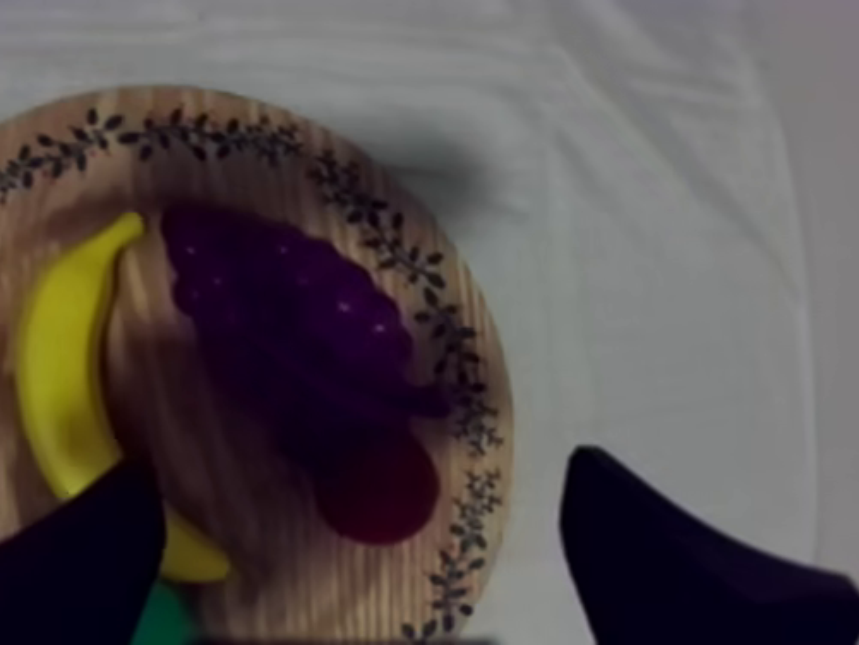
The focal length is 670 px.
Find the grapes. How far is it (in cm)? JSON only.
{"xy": [282, 328], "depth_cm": 22.8}
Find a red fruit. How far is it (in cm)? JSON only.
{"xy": [378, 482], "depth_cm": 24.7}
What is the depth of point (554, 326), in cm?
30.3
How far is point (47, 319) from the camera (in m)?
0.216
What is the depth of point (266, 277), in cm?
22.9
